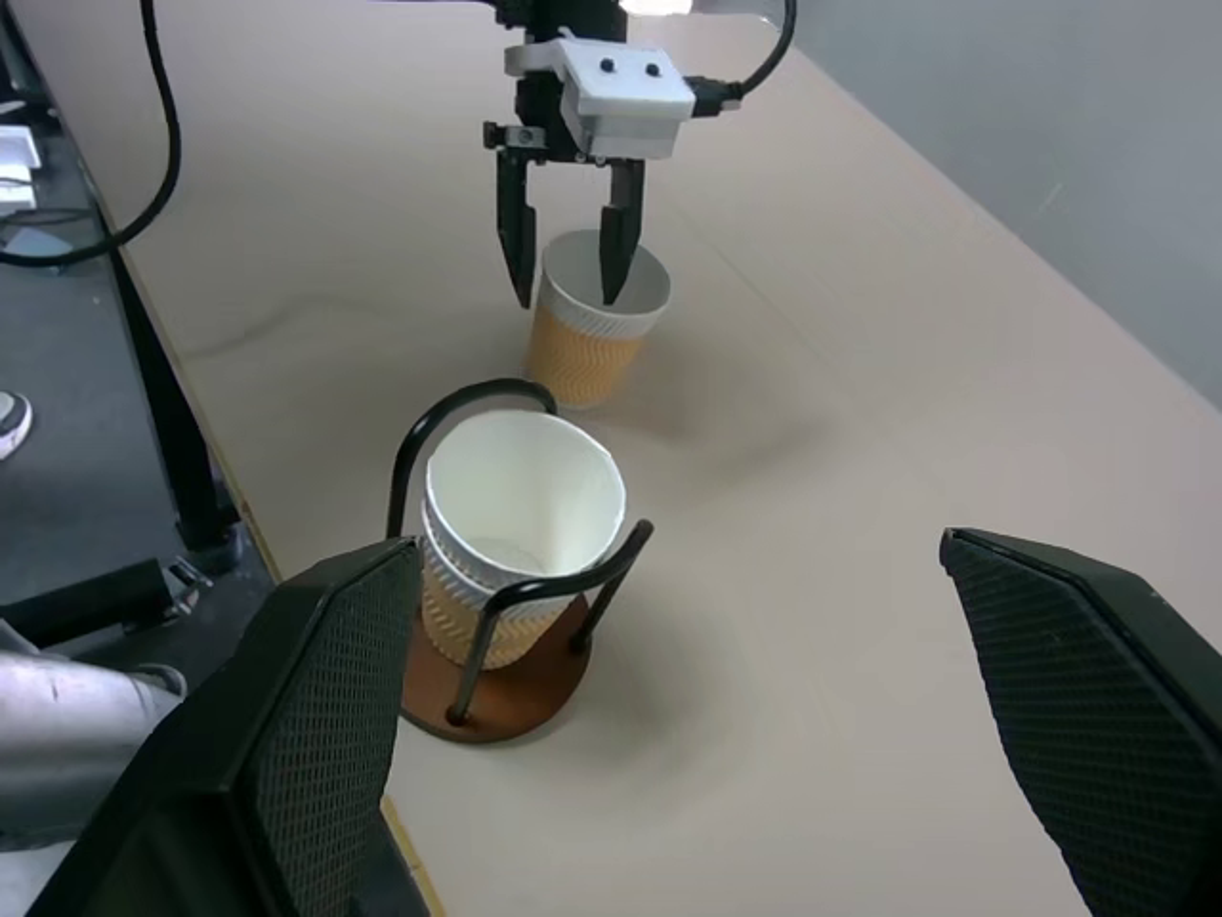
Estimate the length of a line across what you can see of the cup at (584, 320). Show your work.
True span ≈ 5.8 cm
Edge pixels: (536, 304), (641, 339)
Span in the image = √((641 - 536)² + (339 - 304)²) = 111 px
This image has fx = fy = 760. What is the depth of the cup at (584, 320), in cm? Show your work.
Depth = focal length · true span / span in the image = 760 · 5.8 / 111 = 39.7 cm
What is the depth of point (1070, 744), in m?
0.08
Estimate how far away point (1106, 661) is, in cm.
7.0
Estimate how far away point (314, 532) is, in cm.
35.9
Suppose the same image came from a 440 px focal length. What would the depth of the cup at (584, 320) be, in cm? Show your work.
Depth = focal length · true span / span in the image = 440 · 5.8 / 111 = 23.0 cm
